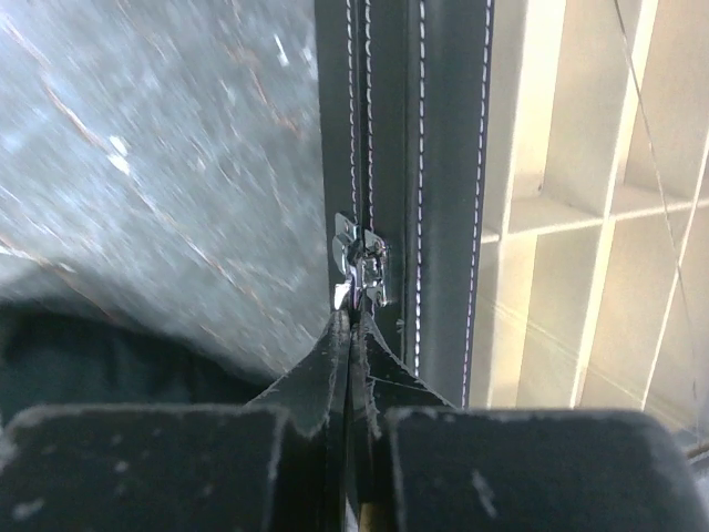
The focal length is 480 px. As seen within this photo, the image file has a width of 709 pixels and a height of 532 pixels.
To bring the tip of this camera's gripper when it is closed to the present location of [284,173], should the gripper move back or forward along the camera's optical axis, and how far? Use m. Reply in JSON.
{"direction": "forward", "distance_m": 0.065}

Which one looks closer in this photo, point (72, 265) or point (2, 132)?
point (2, 132)

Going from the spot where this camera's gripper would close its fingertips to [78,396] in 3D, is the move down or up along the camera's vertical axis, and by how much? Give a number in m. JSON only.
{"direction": "down", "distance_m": 0.033}

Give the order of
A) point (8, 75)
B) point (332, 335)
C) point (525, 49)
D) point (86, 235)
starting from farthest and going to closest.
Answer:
point (525, 49) → point (86, 235) → point (8, 75) → point (332, 335)

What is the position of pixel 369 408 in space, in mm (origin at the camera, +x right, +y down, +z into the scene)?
(2, 23, 77)

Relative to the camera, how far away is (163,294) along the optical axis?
215mm

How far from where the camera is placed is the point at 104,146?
18.7cm

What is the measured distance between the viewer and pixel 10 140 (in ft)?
0.578

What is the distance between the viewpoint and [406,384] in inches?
3.51

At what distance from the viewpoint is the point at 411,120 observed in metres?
0.136

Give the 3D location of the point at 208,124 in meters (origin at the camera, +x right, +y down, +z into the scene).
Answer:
(-0.060, -0.058, 0.197)

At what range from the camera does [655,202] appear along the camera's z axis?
0.256m

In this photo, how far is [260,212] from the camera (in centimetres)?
21.7

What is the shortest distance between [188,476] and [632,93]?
27.1 cm

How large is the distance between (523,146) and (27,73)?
0.211 meters

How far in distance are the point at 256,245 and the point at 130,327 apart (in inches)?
2.66

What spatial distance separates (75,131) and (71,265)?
55 mm

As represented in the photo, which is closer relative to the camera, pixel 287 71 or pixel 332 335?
pixel 332 335

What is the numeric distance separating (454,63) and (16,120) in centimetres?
15.8

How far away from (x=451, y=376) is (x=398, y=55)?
0.103 metres

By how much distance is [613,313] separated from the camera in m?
0.279

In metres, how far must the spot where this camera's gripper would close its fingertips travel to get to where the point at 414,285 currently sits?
0.024

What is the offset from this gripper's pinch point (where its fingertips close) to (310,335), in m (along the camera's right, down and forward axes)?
(-0.022, 0.019, 0.100)

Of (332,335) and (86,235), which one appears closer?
(332,335)

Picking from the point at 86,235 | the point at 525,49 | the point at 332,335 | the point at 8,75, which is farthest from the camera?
the point at 525,49

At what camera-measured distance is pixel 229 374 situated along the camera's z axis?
0.784 ft

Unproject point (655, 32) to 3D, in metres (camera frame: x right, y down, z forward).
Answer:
(0.148, -0.115, 0.234)
